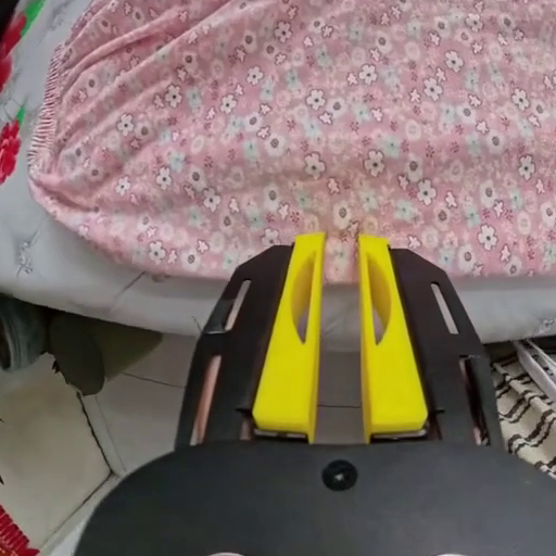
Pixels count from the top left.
Operator: Okay, the spot at x=182, y=189 versus the spot at x=390, y=126: which one's closer to the camera?
Robot: spot at x=390, y=126
Operator: camera to the spot at x=404, y=402 longer than camera to the spot at x=484, y=241? (yes/no)
Robot: No
Operator: Can you tell how far the spot at x=316, y=73 is from the camera (centimeters)? Number only.
Robot: 14.1
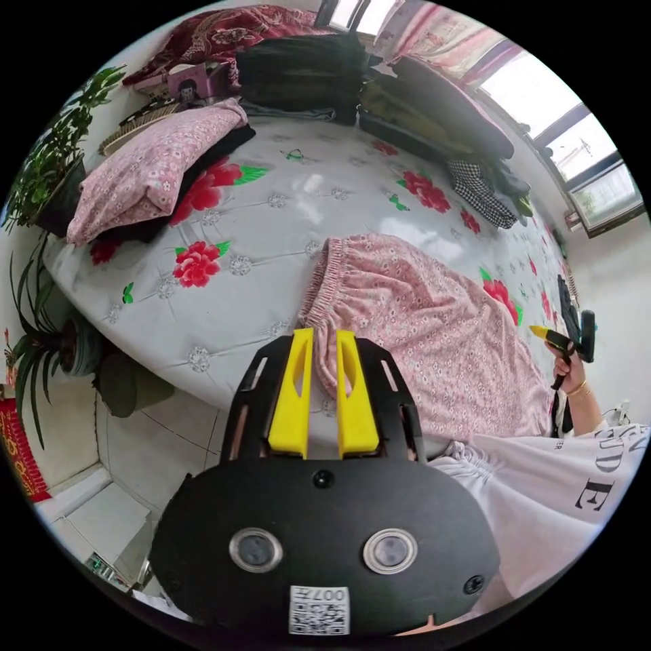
Operator: Okay, the spot at x=276, y=188 versus the spot at x=490, y=254: which one's closer to the camera?
Robot: spot at x=276, y=188
Operator: camera to the spot at x=405, y=485 longer than camera to the spot at x=312, y=202? (yes/no)
Robot: No
Operator: Can you tell how far the spot at x=414, y=227 is from the camera (centimeters)? Number only.
Robot: 31.7
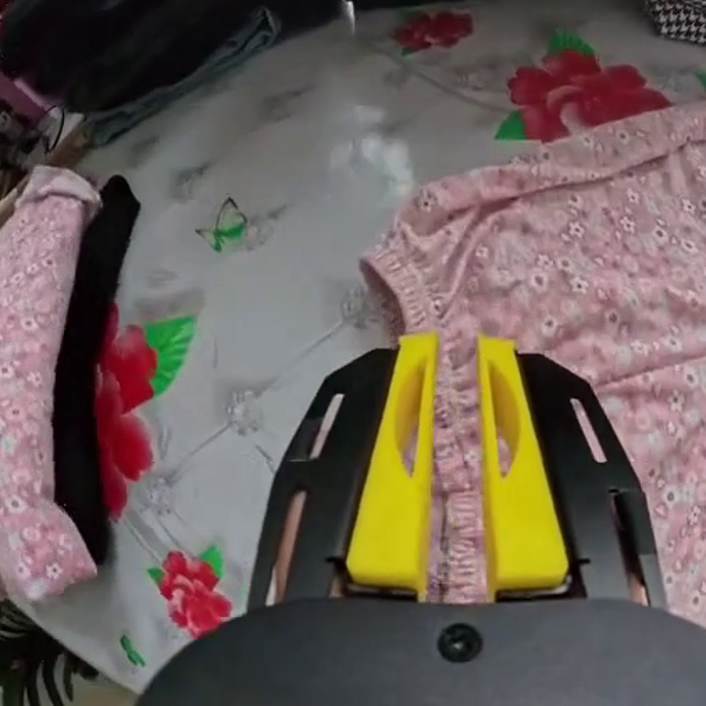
Operator: Okay, the spot at x=363, y=102 versus the spot at x=517, y=242: which one's closer to the camera?
Robot: spot at x=517, y=242
Operator: camera to the spot at x=510, y=243 longer than camera to the spot at x=321, y=264? (yes/no)
Robot: No
Operator: Can you tell how far the spot at x=551, y=523 is from the camera (centimeters)? Number only.
Robot: 6.3
